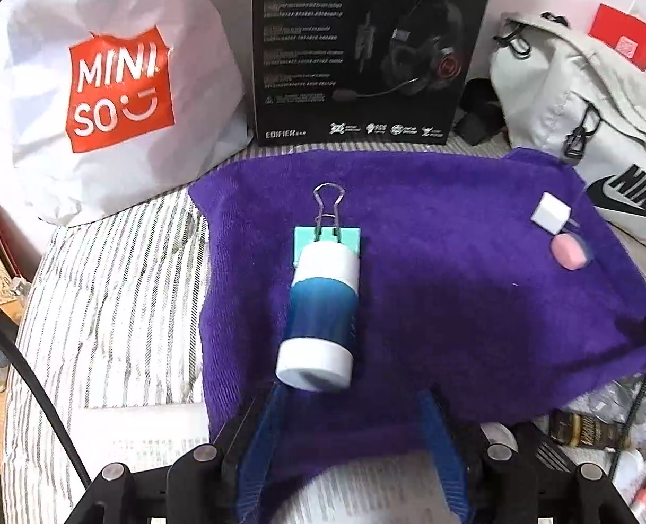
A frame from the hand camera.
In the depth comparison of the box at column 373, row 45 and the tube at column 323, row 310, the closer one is the tube.
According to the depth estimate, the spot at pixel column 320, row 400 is 6 in from the camera.
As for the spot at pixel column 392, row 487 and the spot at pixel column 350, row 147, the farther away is the spot at pixel column 350, row 147.
